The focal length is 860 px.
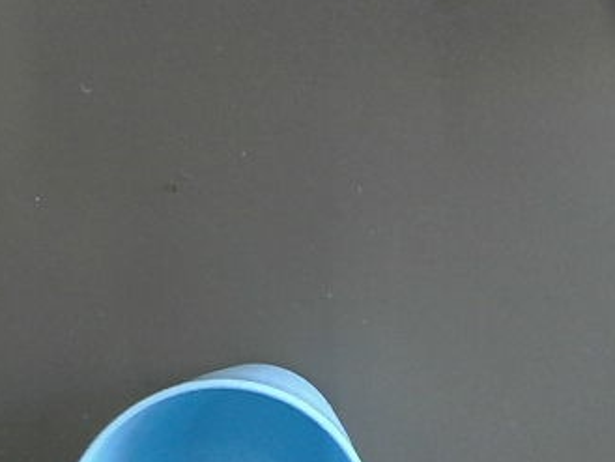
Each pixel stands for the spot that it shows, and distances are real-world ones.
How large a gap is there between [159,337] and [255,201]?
0.06 m

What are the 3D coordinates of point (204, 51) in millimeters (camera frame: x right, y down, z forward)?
(-35, -61, 291)

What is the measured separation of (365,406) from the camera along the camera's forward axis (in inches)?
11.42

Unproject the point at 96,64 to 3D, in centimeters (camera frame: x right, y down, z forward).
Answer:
(-7.1, -5.6, 29.3)

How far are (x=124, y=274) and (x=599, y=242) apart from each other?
0.16 m

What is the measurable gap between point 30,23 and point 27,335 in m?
0.10

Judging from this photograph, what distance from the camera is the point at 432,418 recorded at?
0.29 meters

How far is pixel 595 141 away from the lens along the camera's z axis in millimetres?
285

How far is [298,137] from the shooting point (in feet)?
0.95

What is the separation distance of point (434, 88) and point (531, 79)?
0.03 meters

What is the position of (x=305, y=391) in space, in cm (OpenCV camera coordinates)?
(0.0, 4.9, 27.2)

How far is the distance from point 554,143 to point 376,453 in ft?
0.39

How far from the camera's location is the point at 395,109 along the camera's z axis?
28.8 centimetres

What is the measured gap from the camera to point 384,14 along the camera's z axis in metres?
0.29

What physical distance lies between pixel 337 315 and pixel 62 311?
0.09 metres

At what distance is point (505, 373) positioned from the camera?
28.8cm

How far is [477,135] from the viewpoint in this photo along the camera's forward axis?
0.29m

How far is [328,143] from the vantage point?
289 mm
